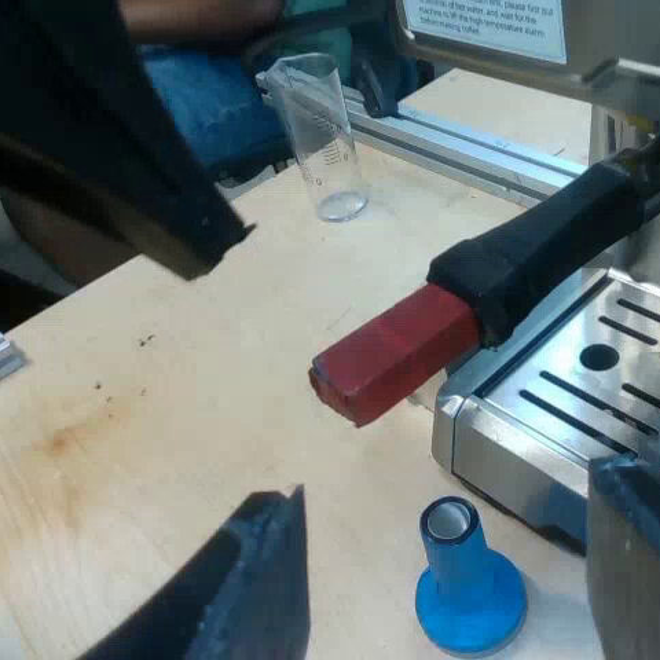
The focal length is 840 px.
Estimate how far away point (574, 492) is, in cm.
36.5
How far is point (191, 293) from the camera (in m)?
0.614
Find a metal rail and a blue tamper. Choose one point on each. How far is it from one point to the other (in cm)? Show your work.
Metal rail: at (458, 146), depth ≈ 64.8 cm
Blue tamper: at (469, 586), depth ≈ 35.6 cm
Gap across the image ≈ 25.6 cm
Depth gap = 64.8 - 35.6 = 29.2 cm
Total distance = √(gap across the image² + depth gap²) = √(25.6² + 29.2²) = 38.8 cm
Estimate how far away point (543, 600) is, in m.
0.386
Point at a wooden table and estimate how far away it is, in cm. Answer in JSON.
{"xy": [184, 371], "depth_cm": 55.1}
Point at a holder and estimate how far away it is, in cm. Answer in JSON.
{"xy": [553, 241], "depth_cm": 26.1}
